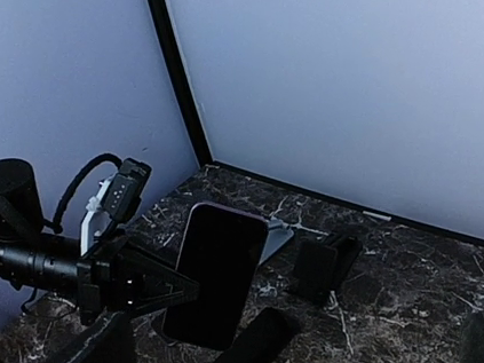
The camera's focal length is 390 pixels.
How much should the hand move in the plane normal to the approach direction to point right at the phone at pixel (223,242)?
Left by 6.5 cm, down by 13.8 cm
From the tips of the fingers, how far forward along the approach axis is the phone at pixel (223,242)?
Approx. 20.2 cm
